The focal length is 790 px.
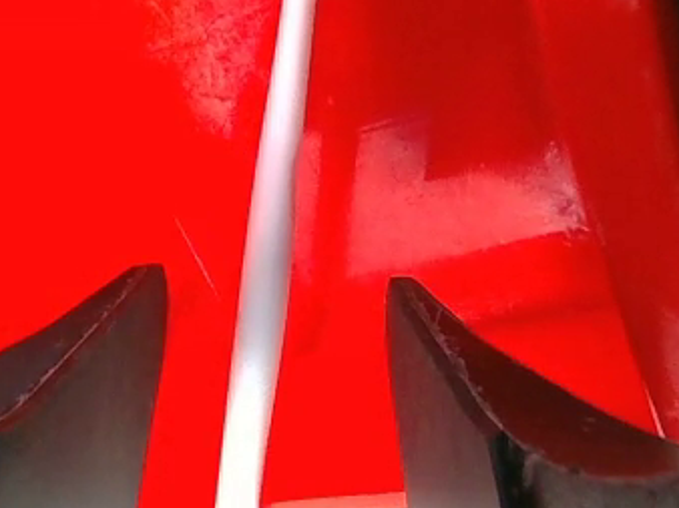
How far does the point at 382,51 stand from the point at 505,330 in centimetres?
7.0

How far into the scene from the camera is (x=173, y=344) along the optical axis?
0.573ft

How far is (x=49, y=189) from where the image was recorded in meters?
0.14

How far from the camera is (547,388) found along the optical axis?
9.3 centimetres

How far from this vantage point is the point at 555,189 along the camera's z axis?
0.16m

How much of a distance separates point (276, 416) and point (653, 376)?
0.354 feet

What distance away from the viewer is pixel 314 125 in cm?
16.6

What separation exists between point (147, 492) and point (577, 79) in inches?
4.76

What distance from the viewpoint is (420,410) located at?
110 millimetres

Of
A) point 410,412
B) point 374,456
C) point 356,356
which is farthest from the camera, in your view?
point 356,356

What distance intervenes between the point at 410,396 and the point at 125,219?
0.254 feet

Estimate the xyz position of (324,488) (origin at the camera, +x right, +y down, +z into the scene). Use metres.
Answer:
(-0.003, 0.050, 0.171)

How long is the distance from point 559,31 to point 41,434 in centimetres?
6.6

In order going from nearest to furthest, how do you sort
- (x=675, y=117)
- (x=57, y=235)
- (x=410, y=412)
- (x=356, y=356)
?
(x=675, y=117) < (x=410, y=412) < (x=57, y=235) < (x=356, y=356)

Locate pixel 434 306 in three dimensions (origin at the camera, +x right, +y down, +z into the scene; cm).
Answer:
(1.5, 0.8, 12.3)

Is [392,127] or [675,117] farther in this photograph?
[392,127]

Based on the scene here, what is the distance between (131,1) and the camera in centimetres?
15.7

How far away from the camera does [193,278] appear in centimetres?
18.5

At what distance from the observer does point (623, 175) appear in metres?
0.08

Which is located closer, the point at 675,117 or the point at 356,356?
the point at 675,117

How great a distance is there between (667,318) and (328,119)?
91mm

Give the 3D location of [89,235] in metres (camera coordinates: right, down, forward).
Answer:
(-0.049, -0.004, 0.153)

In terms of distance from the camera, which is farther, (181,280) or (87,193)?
(181,280)
